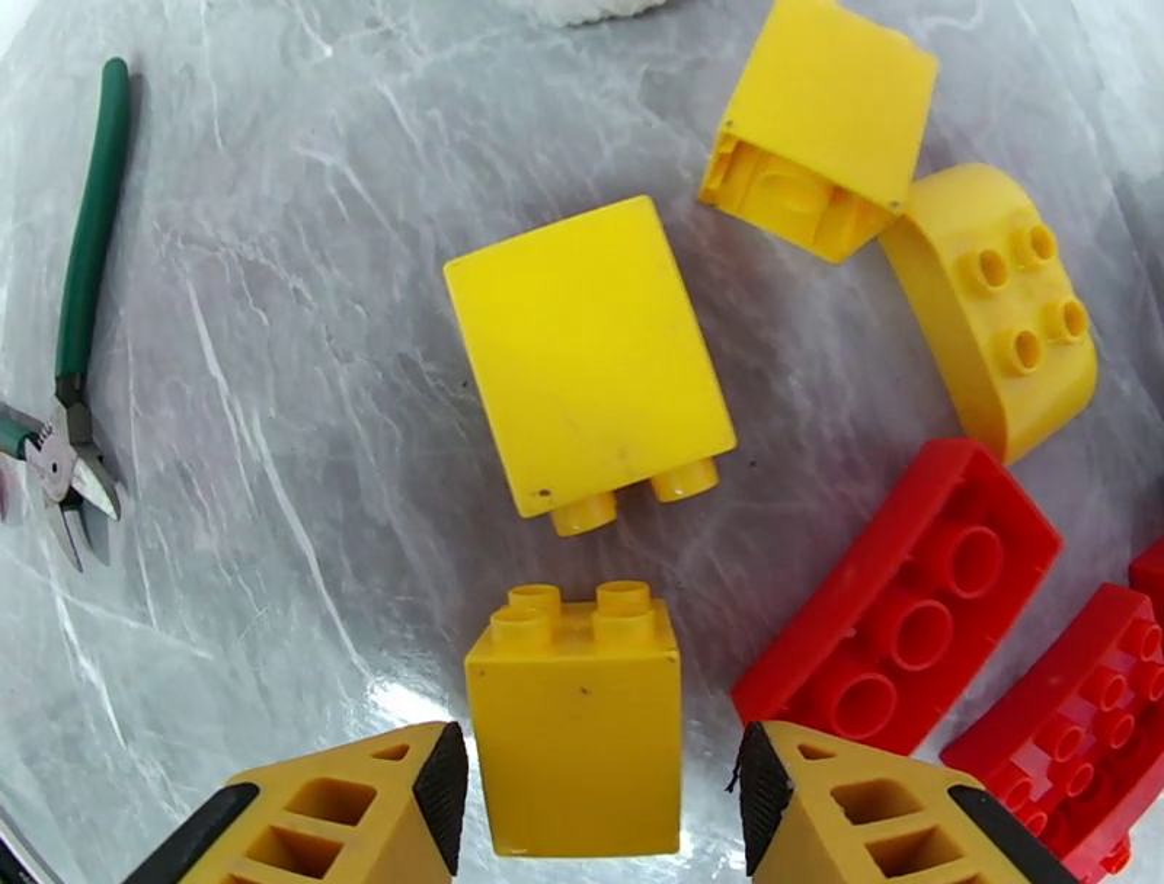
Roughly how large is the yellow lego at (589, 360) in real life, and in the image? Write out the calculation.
True size: about 3.8 cm
Edge pixels: (545, 228), (630, 484)
Size in the image = sqrt((630 - 545)^2 + (484 - 228)^2) = 270 px
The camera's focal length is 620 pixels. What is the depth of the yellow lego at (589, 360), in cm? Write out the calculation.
Distance from the camera = focal length * true size / size in the image = 620 * 3.8 / 270 = 8.7 cm
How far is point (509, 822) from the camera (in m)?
0.086
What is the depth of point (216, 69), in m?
0.118
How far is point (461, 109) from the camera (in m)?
0.115
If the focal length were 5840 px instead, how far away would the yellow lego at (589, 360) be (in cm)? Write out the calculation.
Distance from the camera = focal length * true size / size in the image = 5840 * 3.8 / 270 = 82.2 cm
